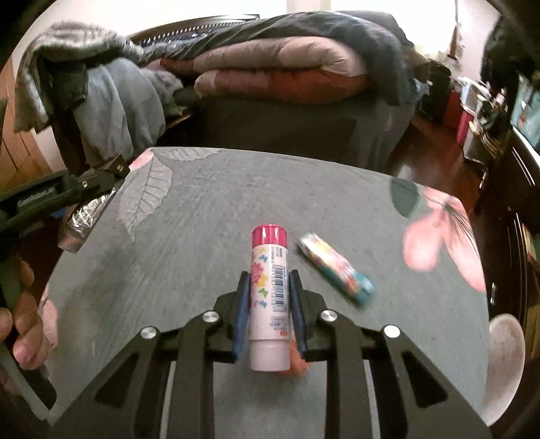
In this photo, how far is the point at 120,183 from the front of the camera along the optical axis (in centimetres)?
15.2

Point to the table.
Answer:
[209, 209]

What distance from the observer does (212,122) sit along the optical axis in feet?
2.117

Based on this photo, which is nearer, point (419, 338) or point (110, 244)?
point (419, 338)

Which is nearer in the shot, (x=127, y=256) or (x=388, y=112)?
(x=127, y=256)

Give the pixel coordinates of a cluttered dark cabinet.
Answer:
(516,162)

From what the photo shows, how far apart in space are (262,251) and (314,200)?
0.130 metres

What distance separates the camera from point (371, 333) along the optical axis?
6.7 cm

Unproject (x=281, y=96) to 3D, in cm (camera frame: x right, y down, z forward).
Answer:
(2.3, -29.4, 41.5)

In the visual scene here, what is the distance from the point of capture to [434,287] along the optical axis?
0.149 meters

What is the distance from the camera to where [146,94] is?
454 millimetres

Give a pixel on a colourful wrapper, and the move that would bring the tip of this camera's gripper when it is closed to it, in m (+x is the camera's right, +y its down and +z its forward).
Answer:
[336,267], offset (0.053, -0.001, 0.035)

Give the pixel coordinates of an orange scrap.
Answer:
(299, 363)

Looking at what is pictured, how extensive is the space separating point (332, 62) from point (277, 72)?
6.23 inches

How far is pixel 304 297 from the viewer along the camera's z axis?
90mm

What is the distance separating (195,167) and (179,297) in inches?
7.62

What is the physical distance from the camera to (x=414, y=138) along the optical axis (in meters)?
1.364

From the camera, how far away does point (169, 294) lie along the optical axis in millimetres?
166

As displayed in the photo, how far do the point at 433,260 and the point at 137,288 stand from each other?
0.306 metres

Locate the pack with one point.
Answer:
(86, 220)

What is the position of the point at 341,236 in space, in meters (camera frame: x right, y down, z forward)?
(0.068, 0.013, 0.195)

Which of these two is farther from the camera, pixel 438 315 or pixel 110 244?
pixel 110 244

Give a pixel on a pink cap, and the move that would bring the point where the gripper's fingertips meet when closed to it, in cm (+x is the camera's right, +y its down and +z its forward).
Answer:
(269,236), offset (-0.2, -2.9, -0.8)
